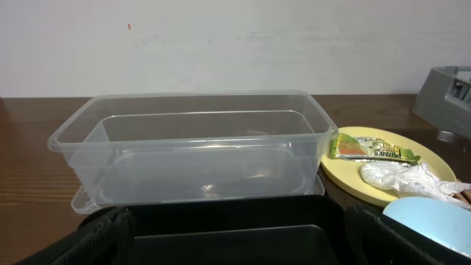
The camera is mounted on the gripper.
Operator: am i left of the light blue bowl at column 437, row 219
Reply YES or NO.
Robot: YES
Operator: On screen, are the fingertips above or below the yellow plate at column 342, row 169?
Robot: below
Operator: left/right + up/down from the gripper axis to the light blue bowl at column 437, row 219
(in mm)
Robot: 208 millimetres right / 116 millimetres down
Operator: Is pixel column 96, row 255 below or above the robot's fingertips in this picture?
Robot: below
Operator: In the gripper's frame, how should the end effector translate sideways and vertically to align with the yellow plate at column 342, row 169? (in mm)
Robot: 159 millimetres right / 136 millimetres down
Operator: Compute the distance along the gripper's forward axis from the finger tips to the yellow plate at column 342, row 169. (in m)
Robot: 0.228 metres
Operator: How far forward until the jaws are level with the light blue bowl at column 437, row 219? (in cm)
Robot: 11.0 centimetres
